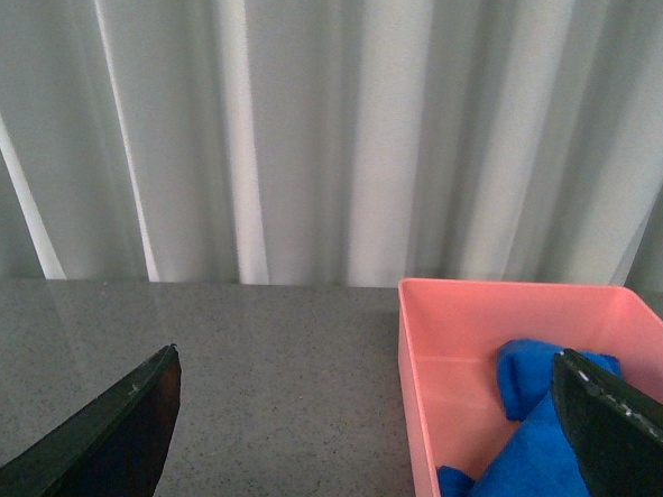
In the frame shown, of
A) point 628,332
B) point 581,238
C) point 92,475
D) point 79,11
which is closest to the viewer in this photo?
point 92,475

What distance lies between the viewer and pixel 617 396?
0.081 metres

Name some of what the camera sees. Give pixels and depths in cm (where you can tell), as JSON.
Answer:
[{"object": "pink bin", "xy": [434, 323], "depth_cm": 51.3}, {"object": "bright blue towel", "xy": [522, 456]}]

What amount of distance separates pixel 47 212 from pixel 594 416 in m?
0.700

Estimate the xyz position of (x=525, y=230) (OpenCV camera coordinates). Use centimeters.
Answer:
(26.6, -2.4, 61.7)

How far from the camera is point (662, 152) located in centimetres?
53.8

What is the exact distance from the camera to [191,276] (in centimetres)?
69.0

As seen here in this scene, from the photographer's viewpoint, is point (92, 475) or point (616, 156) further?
point (616, 156)

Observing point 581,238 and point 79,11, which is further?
point 581,238

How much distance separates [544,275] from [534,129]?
0.255m

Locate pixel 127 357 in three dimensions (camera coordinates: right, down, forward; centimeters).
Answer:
(-24.5, 13.1, 52.4)

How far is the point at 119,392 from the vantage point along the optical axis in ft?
0.263

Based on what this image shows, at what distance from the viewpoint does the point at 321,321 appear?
59.4 cm

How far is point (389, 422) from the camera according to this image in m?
0.444

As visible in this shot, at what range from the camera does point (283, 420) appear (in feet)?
1.460

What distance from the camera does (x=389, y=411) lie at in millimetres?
456

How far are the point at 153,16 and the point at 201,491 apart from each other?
49.7 centimetres

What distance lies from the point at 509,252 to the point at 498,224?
4.6cm
